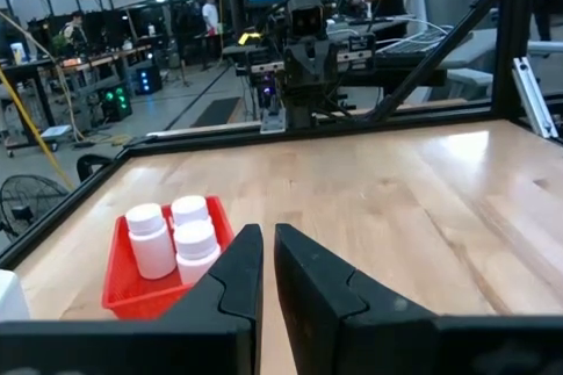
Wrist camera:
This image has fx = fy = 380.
the round white cap located at (145, 218) measured width (inches)	1.3
the red basket located at (142, 304)–the round white cap located at (145, 218) distance (inches)	4.0
nearer of the red basket and the round white cap located at (145, 218)	red basket
